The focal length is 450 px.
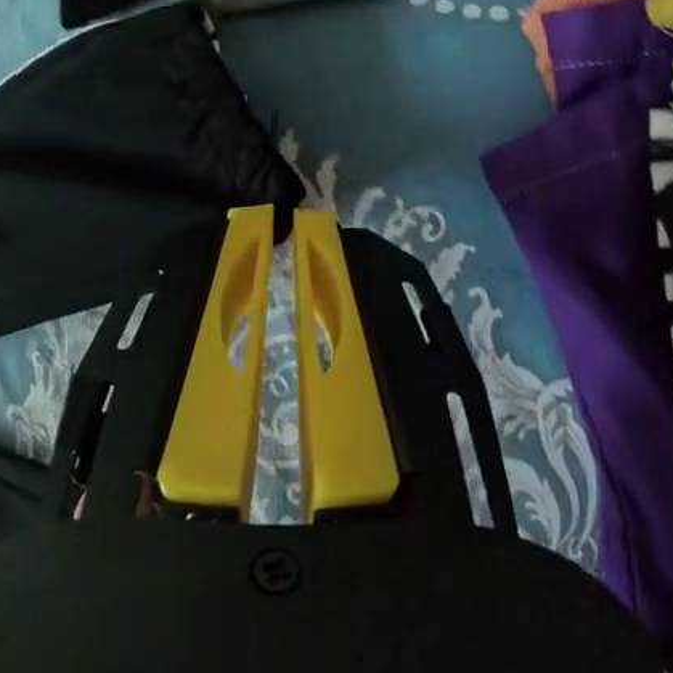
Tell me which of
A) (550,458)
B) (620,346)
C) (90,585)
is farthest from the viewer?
(550,458)

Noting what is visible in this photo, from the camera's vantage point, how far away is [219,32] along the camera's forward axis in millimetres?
215

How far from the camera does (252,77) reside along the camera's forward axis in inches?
8.38

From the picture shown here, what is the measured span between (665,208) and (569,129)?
0.044 meters

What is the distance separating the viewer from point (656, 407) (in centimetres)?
14.1

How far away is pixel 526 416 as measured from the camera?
0.200 meters

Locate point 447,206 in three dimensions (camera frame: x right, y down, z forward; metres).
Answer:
(0.052, -0.057, 0.198)

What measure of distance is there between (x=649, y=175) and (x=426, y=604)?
0.152 metres

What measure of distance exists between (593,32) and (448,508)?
15.9 cm

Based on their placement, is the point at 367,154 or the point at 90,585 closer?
the point at 90,585

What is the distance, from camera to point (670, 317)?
5.40 inches

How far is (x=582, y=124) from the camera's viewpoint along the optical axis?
0.136 metres

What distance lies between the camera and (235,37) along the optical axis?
0.213 m

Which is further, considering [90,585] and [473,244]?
[473,244]

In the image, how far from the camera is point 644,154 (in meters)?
0.130

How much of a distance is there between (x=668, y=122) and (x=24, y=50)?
42.0 centimetres

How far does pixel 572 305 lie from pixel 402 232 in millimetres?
84

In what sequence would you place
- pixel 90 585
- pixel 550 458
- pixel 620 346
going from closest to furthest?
1. pixel 90 585
2. pixel 620 346
3. pixel 550 458

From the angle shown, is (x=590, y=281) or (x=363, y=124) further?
(x=363, y=124)

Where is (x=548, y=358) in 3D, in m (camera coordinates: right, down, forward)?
(0.095, 0.013, 0.194)

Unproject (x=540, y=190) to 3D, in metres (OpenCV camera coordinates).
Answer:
(0.076, -0.049, 0.151)

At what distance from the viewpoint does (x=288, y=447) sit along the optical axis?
225 mm

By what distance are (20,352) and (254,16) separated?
267 millimetres
